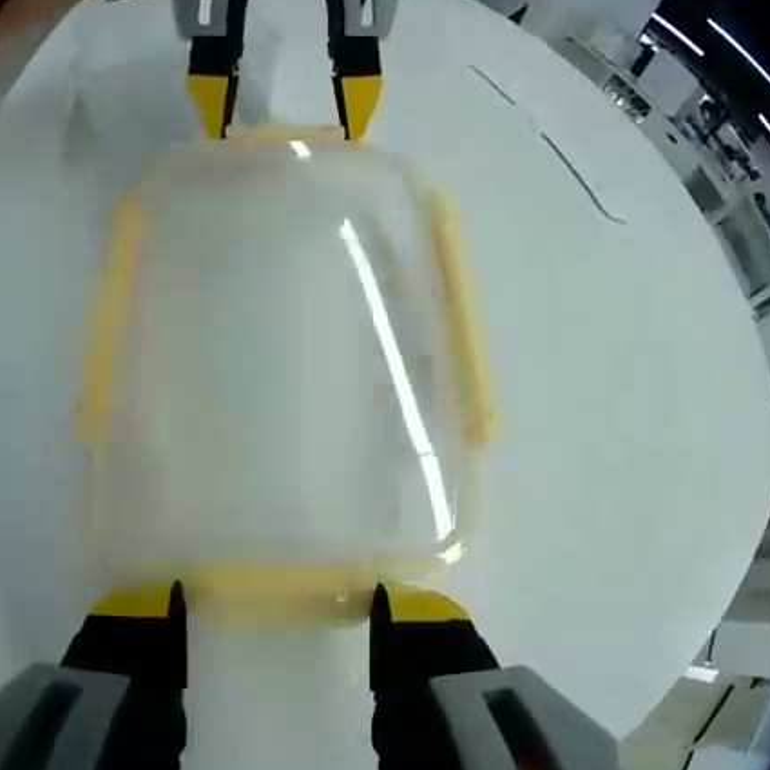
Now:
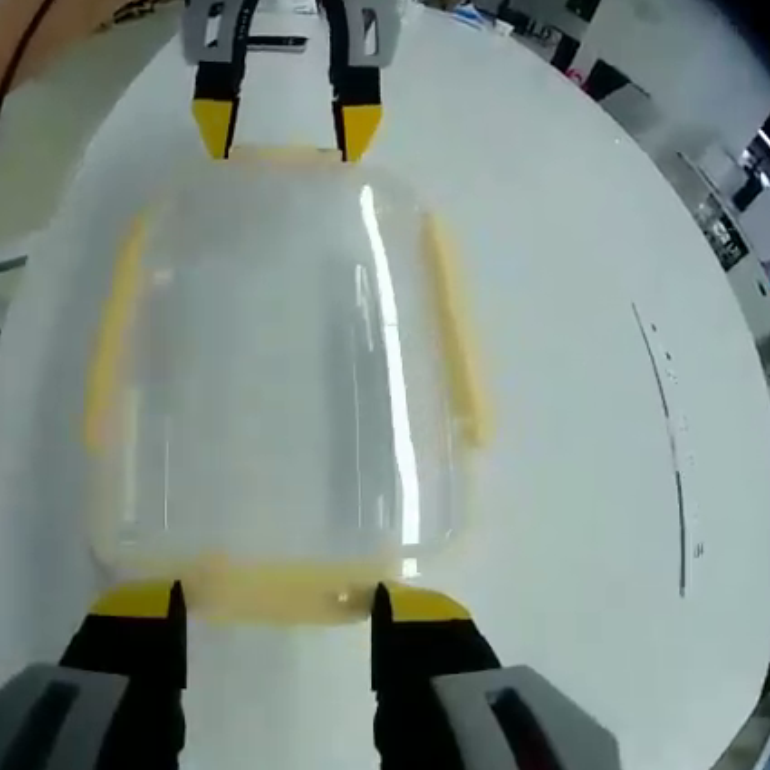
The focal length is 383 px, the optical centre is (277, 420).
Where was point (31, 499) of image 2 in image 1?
[2, 178]
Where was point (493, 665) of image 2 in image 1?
on the gripper
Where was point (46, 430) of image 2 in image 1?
[17, 147]
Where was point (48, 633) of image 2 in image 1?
out of view
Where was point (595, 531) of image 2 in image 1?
[451, 129]
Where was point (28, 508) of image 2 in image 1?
out of view
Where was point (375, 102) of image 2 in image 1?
moved
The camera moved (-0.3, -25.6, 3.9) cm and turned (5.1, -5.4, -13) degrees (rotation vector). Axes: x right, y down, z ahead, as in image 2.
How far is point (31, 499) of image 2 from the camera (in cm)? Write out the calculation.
In image 1: (2, 178)
Lens distortion: too large to triangulate
Depth by eye ≈ 18.8 cm
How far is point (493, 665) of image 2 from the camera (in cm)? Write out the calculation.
In image 1: it moves with the camera, so can't triangulate
Depth by eye ≈ 6.0 cm
